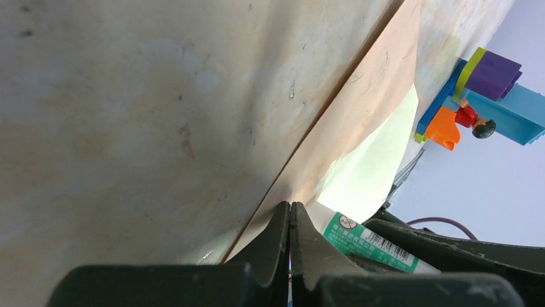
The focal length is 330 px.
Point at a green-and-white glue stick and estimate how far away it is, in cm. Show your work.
Pixel: (352, 238)
Opposite edges: (363, 256), (376, 233)
Apparent span = √((376 − 363)² + (256 − 233)²) = 26 px
True span ≈ 1.4 cm
Distance from the camera = focal length × true span / apparent span = 330 × 1.4 / 26 = 17.8 cm
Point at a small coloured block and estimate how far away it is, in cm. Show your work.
Pixel: (494, 75)
Opposite edges: (475, 67), (510, 84)
Apparent span = √((510 − 475)² + (84 − 67)²) = 39 px
True span ≈ 3.9 cm
Distance from the camera = focal length × true span / apparent span = 330 × 3.9 / 39 = 33.0 cm
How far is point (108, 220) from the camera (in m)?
0.067
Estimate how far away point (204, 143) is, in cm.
7.9
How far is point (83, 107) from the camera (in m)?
0.049
